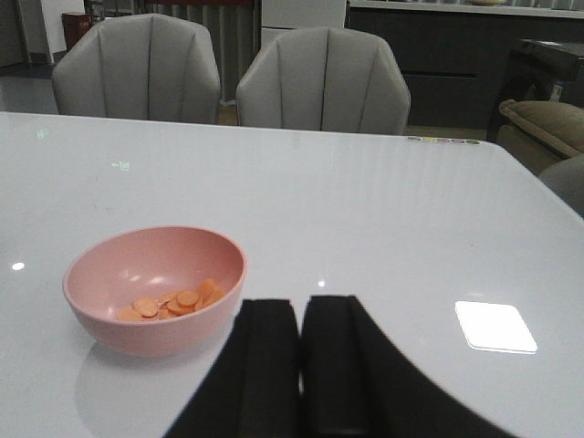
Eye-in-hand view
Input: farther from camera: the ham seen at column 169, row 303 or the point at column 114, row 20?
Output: The point at column 114, row 20.
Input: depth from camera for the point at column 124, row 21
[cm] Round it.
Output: ~135 cm.
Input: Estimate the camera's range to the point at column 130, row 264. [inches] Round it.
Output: ~16 in.
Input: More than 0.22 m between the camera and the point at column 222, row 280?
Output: Yes.
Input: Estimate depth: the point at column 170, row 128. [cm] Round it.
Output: ~88 cm.
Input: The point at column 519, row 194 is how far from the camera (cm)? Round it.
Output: ~66 cm.
